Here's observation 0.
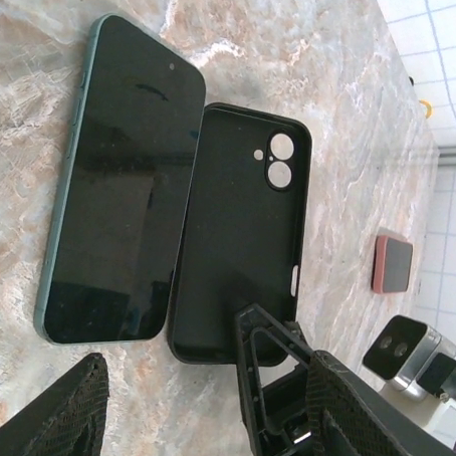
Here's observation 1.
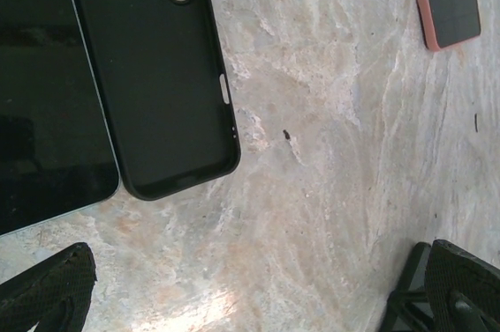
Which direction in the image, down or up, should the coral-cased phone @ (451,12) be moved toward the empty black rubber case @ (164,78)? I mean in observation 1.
down
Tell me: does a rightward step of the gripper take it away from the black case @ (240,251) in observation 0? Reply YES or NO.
NO
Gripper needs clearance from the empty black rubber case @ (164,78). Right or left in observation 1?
right
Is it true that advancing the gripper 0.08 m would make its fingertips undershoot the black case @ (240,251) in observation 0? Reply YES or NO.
YES
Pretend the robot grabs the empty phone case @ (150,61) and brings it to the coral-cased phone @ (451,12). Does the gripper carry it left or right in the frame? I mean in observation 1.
right
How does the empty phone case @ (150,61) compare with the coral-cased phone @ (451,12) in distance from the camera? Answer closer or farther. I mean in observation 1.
closer
